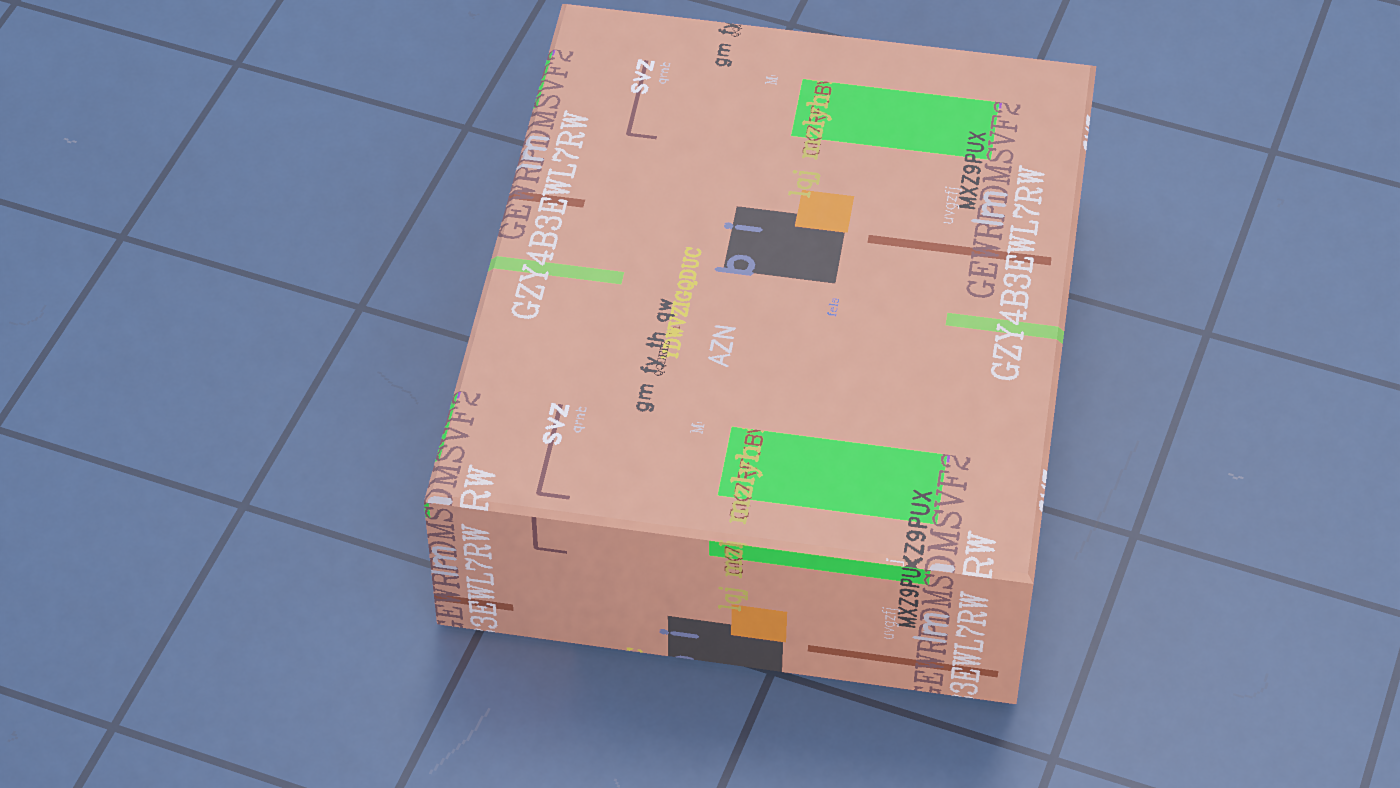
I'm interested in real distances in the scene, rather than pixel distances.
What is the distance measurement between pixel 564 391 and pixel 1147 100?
0.116m

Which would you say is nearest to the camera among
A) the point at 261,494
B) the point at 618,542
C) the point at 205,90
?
the point at 618,542

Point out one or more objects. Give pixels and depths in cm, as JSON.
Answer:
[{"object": "box", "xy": [768, 355], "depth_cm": 39.3}]

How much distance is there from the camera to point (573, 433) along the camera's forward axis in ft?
1.264

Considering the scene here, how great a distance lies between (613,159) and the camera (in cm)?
41.5

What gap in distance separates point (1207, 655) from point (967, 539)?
4.2 cm

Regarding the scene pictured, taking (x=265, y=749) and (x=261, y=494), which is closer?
(x=265, y=749)

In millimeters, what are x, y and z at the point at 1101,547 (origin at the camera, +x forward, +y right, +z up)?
(408, 52, -20)

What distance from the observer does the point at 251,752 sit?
1.273 ft

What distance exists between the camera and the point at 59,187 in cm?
44.8

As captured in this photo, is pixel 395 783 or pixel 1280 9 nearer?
pixel 395 783

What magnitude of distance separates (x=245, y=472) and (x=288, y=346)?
2.2cm

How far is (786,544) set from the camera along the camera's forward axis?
375 millimetres

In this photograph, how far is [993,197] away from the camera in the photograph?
410 millimetres

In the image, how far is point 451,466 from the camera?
382 millimetres

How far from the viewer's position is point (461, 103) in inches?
18.06

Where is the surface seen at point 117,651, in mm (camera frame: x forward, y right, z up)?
(398, -73, -32)

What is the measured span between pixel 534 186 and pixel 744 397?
0.146 feet
